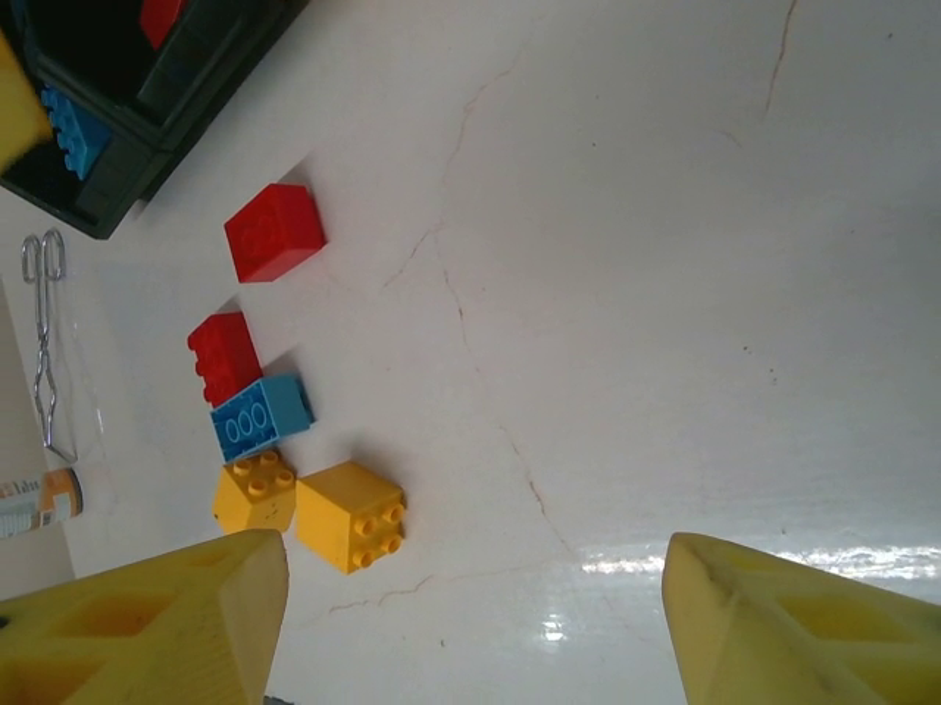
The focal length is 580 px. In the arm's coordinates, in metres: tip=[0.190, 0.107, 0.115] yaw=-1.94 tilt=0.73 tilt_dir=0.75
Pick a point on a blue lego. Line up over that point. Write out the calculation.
Blue lego: pixel (269, 410)
Going straight down, the gripper lands at: (694, 418)
Error right in the picture ≈ -0.196 m
Error up in the picture ≈ -0.029 m
Picture right, in the arm's axes = (cos(yaw), sin(yaw)) = (cos(-1.94), sin(-1.94)) = (-0.361, -0.933)
Picture up, in the arm's axes = (-sin(yaw), cos(yaw)) = (0.933, -0.361)
Move = error right × picture right + error up × picture up = -0.196 × (-0.361, -0.933) + (-0.029) × (0.933, -0.361) = (0.044, 0.193) m
Target = tip + move = (0.190, 0.107) + (0.044, 0.193) = (0.234, 0.300) m
Distance to move = √(0.044² + 0.193²) = 0.198 m
Lined up before the move (within 0.02 m)? 0.198 ≥ 0.02, so no
